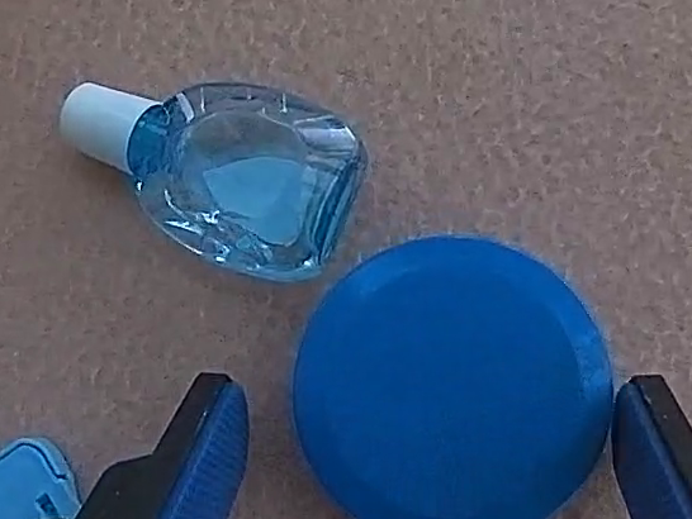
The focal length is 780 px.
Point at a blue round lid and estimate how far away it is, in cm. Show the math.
Location: (455, 380)
Edges: (293, 393), (612, 393)
Apparent size = 612 - 293 = 319 px
Real size ~ 4.8 cm
Distance from the camera = focal length * real size / apparent size = 780 * 4.8 / 319 = 11.7 cm
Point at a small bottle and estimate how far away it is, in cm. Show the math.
Location: (250, 174)
Edges: (173, 240), (236, 84)
Apparent size = sqrt((236 - 173)**2 + (240 - 84)**2) = 168 px
Real size ~ 2.8 cm
Distance from the camera = focal length * real size / apparent size = 780 * 2.8 / 168 = 13.0 cm
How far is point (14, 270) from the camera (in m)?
0.132
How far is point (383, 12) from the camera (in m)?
0.147
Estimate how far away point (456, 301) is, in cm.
11.6
